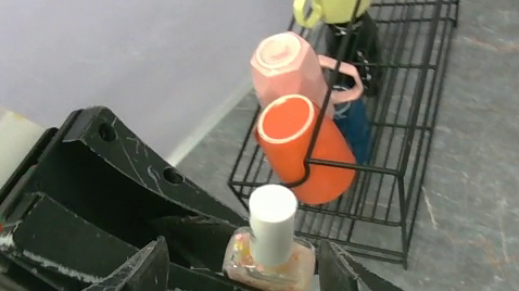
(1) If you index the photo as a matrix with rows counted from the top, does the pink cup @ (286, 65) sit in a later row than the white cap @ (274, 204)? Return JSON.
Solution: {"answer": "no"}
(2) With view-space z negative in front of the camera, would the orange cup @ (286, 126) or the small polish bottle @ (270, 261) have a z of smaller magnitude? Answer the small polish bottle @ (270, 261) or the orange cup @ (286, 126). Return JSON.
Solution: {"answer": "the small polish bottle"}
